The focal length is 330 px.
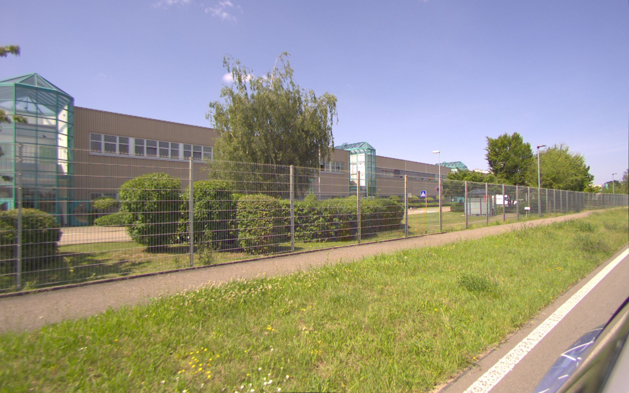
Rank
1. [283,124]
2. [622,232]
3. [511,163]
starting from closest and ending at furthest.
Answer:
[622,232] → [283,124] → [511,163]

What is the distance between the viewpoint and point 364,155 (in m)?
60.8

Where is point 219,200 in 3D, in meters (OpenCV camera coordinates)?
(-2.45, 0.20, 8.81)

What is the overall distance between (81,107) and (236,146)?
64.3 ft

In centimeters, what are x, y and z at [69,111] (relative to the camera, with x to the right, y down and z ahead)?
(-2140, -697, 2887)

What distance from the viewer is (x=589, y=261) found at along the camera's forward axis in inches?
268

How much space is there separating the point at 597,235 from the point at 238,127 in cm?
1702

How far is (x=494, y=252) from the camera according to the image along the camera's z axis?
25.3 ft

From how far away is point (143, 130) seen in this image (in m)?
33.3

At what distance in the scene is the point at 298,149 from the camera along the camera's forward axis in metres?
20.3

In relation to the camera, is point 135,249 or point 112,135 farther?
point 112,135

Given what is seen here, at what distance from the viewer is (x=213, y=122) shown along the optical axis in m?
19.5

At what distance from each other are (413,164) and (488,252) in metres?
68.8

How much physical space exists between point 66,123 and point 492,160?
1954 inches

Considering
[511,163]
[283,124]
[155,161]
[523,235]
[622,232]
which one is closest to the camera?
[523,235]

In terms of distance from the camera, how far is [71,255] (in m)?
7.77

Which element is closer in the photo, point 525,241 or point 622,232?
point 525,241

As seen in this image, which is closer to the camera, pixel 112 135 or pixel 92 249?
pixel 92 249

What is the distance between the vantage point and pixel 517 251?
25.7 feet

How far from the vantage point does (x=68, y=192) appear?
94.1ft

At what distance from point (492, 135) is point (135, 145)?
4498 cm

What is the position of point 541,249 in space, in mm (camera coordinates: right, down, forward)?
(5899, 1390, 8303)

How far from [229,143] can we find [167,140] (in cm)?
1811
